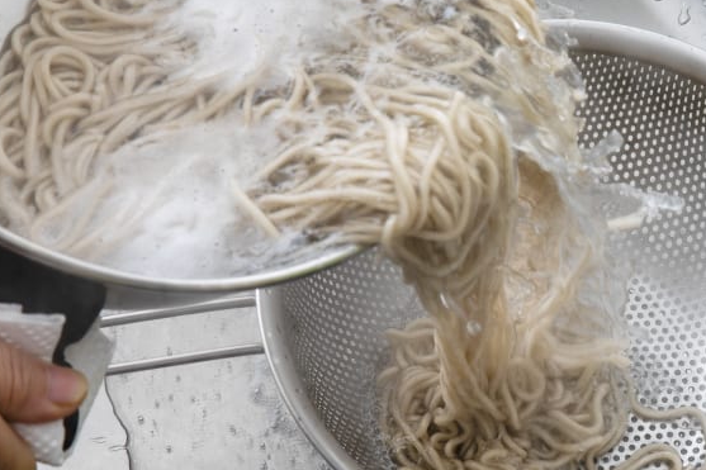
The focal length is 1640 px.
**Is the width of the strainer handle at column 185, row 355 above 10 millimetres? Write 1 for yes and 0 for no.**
1

